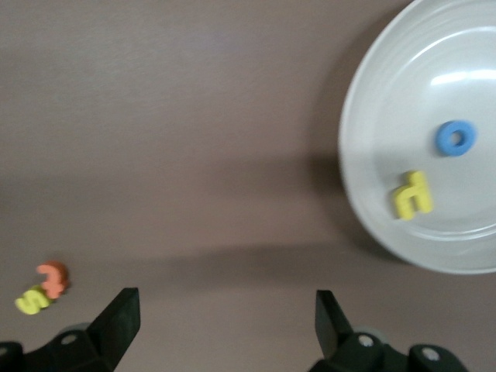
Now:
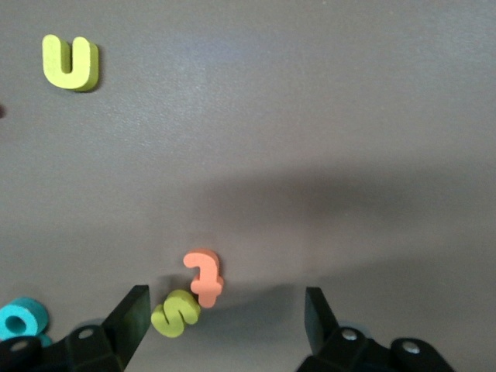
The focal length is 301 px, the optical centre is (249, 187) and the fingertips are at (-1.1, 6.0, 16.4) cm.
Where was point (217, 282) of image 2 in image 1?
[60, 283]
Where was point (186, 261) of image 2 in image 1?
[38, 270]
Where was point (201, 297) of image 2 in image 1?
[49, 291]
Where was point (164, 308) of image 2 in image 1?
[26, 296]
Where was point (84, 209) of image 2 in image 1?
out of view
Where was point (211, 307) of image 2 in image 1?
[55, 298]
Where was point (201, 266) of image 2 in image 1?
[49, 273]
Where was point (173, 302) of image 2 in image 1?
[31, 293]
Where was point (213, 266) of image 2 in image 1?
[57, 274]
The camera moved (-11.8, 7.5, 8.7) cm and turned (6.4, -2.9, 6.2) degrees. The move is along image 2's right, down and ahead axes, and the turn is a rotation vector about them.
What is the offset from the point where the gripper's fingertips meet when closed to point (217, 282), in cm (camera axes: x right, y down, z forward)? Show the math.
In image 1: (60, 283)
Lens distortion: small
Corrected for the turn = (60, 283) rotated by (-6.4, 2.9, -6.2) degrees = (86, 338)
Disparity in x = 86 - 217 = -131 px
Pixels from centre = 86 - 249 = -163 px
Depth = (focal length * move right - pixels from centre * move ahead) / disparity = (301 * (-11.8) - (-163) * 8.7) / (-131) = (-3551.8 - (-1418.1)) / (-131) = -2133.7 / (-131) = 16.3 cm
Right of the camera = (x - centre x) * depth / focal length = (217 - 249) * 16.3 / 301 = -1.7 cm
Down from the camera = (y - centre y) * depth / focal length = (282 - 187) * 16.3 / 301 = 5.1 cm
Offset = (right, down, depth) - fingertips = (-1.7, 5.1, 16.3) - (-1.1, 6.0, 16.4) = (-0.6, -0.9, -0.1) cm
Is that point where the fingertips would close? yes
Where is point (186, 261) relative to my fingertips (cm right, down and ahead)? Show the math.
In image 1: (38, 270)
Lens distortion: small
Corrected for the turn = (38, 270) rotated by (-6.4, 2.9, -6.2) degrees = (64, 326)
Disparity in x = 64 - 186 = -122 px
Pixels from centre = 64 - 249 = -185 px
Depth = (focal length * move right - pixels from centre * move ahead) / disparity = (301 * (-11.8) - (-185) * 8.7) / (-122) = (-3551.8 - (-1609.5)) / (-122) = -1942.3 / (-122) = 15.9 cm
Right of the camera = (x - centre x) * depth / focal length = (186 - 249) * 15.9 / 301 = -3.3 cm
Down from the camera = (y - centre y) * depth / focal length = (261 - 187) * 15.9 / 301 = 3.9 cm
Offset = (right, down, depth) - fingertips = (-3.3, 3.9, 15.9) - (-1.1, 6.0, 16.4) = (-2.2, -2.1, -0.5) cm
Is that point where the fingertips would close? no
